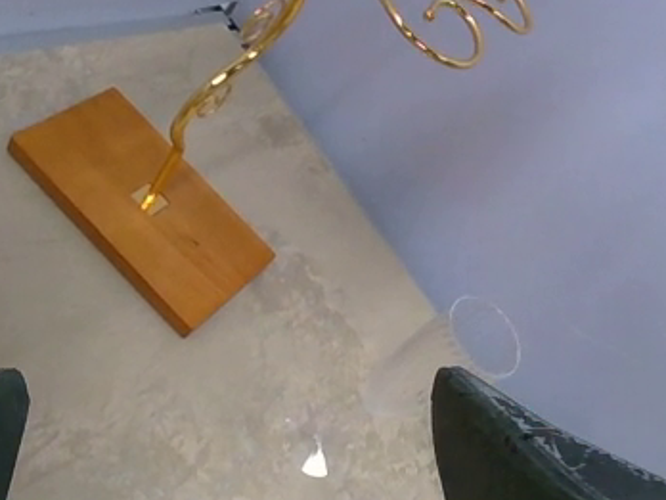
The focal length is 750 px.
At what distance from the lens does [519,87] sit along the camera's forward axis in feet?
2.240

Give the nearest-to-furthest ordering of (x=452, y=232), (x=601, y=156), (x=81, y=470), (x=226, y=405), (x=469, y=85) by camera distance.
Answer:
(x=81, y=470), (x=226, y=405), (x=601, y=156), (x=469, y=85), (x=452, y=232)

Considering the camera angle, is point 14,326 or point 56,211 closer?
point 14,326

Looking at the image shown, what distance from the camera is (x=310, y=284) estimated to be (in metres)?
0.693

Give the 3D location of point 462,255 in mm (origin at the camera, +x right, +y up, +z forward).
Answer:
(129, -6, 771)

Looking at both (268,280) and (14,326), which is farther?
(268,280)

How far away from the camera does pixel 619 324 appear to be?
69.1 cm

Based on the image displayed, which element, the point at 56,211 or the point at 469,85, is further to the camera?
the point at 469,85

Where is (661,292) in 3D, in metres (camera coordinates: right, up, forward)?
(0.279, -0.036, 0.659)

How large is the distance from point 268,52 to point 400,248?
0.270 m

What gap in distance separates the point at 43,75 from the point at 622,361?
0.586 meters

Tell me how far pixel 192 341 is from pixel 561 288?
1.147 ft

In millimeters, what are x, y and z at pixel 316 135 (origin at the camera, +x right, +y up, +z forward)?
(-20, 129, 844)

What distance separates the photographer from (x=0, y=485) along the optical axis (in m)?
0.128

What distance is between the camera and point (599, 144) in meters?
0.653

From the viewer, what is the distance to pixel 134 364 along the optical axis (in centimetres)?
55.2

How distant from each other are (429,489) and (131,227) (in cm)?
33.6

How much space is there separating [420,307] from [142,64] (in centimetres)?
36.7

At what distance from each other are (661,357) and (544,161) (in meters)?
0.200

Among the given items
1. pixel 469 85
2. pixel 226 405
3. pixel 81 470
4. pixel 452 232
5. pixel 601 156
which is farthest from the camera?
pixel 452 232

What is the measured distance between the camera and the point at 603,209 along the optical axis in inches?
26.27

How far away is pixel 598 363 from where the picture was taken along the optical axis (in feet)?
2.349

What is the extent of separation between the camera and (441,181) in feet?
2.496
